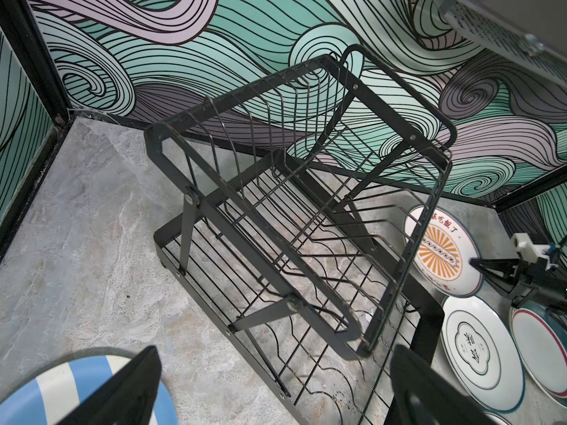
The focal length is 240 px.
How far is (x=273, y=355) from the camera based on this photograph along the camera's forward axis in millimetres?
347

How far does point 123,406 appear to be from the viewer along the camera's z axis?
0.222 ft

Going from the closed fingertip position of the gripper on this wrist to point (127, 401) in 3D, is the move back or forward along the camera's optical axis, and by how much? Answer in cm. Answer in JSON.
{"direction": "back", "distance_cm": 2.5}

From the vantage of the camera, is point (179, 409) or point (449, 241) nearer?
point (179, 409)

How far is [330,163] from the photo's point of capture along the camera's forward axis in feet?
1.990

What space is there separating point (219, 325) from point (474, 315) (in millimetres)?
554

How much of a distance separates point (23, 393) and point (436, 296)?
66.3cm

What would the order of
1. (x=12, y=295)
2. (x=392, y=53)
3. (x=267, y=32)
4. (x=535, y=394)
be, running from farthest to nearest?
(x=535, y=394) > (x=392, y=53) > (x=267, y=32) > (x=12, y=295)

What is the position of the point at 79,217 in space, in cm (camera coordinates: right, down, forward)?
(-30.3, 0.8, 34.2)

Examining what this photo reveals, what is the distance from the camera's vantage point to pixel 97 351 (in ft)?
0.927

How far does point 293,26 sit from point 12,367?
0.555m

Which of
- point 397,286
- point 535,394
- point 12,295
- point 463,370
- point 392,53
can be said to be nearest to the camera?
point 397,286

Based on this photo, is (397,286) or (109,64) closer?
(397,286)

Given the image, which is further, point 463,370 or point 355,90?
point 463,370

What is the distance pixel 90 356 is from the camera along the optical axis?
0.271 m

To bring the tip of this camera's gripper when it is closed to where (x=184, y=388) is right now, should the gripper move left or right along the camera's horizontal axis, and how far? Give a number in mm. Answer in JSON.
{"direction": "left", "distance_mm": 123}

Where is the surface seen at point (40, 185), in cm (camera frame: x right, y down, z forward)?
(-36.5, -3.8, 34.4)

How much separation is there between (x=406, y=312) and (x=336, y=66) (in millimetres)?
418

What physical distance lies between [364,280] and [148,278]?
1.212 feet

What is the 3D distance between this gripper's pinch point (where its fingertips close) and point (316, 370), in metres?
0.318

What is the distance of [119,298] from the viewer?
31.5 cm

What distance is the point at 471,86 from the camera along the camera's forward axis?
47.7 cm

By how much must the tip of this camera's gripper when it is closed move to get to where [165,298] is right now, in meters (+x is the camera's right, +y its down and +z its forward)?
(-0.167, 0.064, 0.240)

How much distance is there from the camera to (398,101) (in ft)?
1.621

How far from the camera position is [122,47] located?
383mm

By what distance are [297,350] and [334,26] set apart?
0.475 m

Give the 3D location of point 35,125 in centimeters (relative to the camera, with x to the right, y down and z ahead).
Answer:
(-42.3, -13.8, 39.3)
